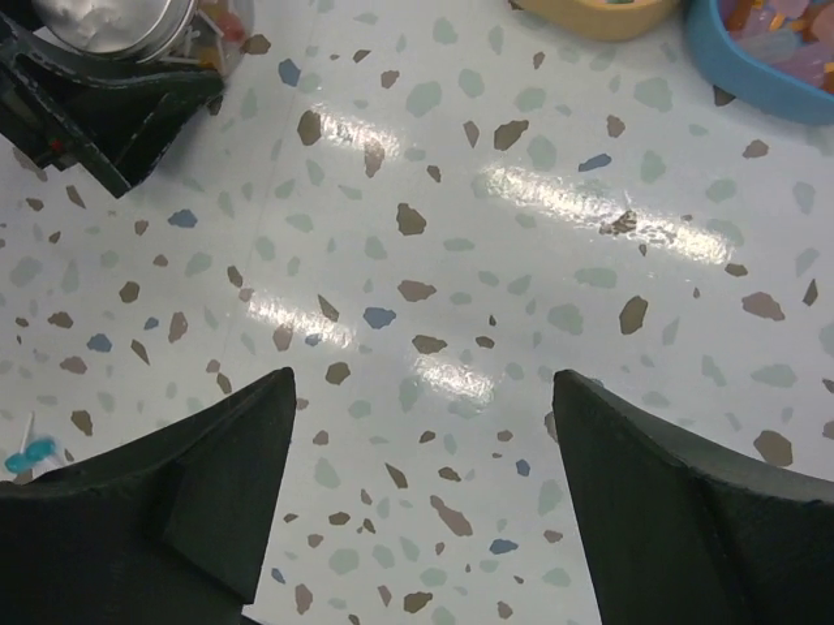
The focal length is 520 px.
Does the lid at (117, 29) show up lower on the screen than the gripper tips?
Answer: No
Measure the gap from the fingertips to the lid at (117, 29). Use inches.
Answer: Approximately 8.7 inches
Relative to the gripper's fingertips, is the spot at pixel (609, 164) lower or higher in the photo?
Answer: Higher
